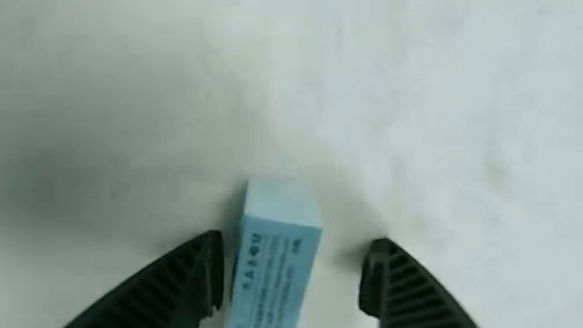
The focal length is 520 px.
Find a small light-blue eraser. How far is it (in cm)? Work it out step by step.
Pixel: (281, 225)
Endpoints: (232, 296), (301, 307)
Span in pixels = √((301 - 232)² + (307 - 296)²) = 70 px
Physical span ≈ 1.5 cm
Distance = focal length × physical span / span in pixels = 520 × 1.5 / 70 = 11.1 cm
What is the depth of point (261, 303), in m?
0.12
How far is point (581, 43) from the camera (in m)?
0.11
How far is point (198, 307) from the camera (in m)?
0.12
